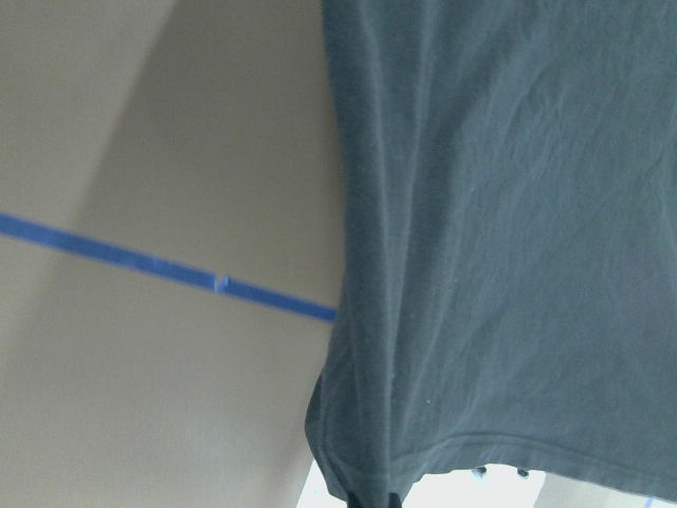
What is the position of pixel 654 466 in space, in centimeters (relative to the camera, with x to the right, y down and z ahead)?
(25.8, 17.1, 40.0)

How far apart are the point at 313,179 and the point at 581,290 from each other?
206 mm

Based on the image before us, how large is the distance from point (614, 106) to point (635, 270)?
12.2 cm

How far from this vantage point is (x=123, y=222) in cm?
25.9

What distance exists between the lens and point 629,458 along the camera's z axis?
0.39 metres

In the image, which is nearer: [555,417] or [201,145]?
[201,145]

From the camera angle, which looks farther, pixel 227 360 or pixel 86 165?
pixel 227 360

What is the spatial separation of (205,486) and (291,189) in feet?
0.66

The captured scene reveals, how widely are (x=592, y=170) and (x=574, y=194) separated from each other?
2.0cm

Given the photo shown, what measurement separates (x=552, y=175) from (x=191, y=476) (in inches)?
11.97

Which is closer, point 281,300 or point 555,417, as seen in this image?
point 281,300

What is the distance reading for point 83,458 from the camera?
11.07 inches

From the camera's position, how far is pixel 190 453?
31.2 centimetres

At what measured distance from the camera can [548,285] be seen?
0.34 metres

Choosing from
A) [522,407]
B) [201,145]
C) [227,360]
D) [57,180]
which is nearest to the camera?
[57,180]

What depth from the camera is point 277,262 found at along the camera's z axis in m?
0.30

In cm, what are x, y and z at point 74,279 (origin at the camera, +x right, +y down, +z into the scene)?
(-13.7, 1.2, 25.5)

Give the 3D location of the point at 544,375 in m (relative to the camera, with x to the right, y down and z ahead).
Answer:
(0.144, 0.083, 0.344)

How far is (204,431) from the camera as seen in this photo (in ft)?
1.02

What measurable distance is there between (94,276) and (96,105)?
87 millimetres

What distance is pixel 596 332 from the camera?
0.36m

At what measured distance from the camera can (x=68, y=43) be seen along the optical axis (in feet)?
0.75

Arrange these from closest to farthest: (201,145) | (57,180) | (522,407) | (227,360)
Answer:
1. (57,180)
2. (201,145)
3. (227,360)
4. (522,407)
